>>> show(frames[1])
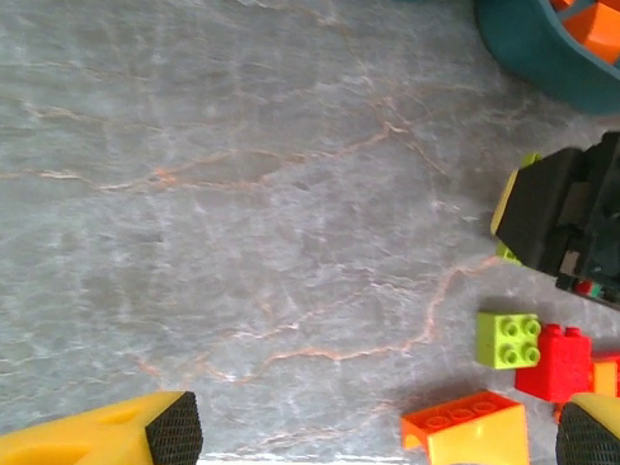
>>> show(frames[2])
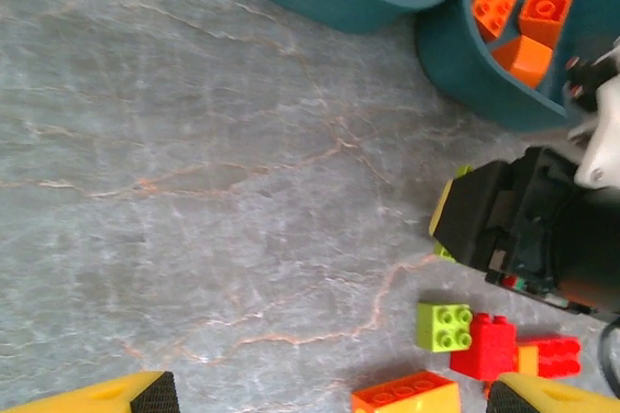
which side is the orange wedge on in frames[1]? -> Right.
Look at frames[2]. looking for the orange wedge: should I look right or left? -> Right.
